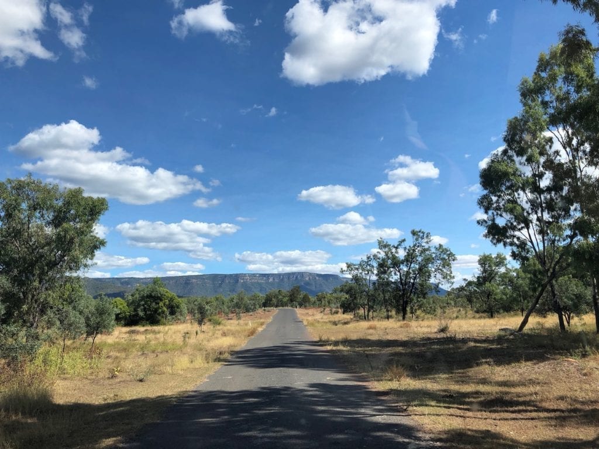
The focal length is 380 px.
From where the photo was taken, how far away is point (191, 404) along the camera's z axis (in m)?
8.71

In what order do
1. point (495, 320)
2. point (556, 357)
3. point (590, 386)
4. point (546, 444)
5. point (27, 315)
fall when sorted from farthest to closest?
point (495, 320) > point (27, 315) > point (556, 357) > point (590, 386) > point (546, 444)

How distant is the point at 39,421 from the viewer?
7.33 m

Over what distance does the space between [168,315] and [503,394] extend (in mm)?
68027

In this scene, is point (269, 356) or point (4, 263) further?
point (269, 356)

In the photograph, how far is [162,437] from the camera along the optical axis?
6250mm

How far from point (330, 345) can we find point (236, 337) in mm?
10124

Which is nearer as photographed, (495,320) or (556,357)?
(556,357)

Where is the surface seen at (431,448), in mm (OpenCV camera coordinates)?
(1867, 3176, 5344)

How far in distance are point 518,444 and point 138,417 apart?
269 inches

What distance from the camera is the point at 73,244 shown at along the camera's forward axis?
52.4ft

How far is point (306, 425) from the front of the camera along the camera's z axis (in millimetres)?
6680

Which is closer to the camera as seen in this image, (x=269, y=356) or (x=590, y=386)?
(x=590, y=386)

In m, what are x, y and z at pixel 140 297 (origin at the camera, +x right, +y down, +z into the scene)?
(-28.72, 13.23, 68.00)

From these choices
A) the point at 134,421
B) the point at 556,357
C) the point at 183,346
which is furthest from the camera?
the point at 183,346

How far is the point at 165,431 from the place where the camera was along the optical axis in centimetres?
658

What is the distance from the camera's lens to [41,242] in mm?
15391

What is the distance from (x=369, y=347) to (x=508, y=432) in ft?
47.8

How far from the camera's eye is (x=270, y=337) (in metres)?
30.4

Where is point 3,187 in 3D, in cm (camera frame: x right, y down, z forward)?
(-1194, -147, 1521)

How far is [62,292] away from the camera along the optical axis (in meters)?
16.9

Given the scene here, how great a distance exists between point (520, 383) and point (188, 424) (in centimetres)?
837

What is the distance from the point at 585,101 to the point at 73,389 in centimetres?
1497
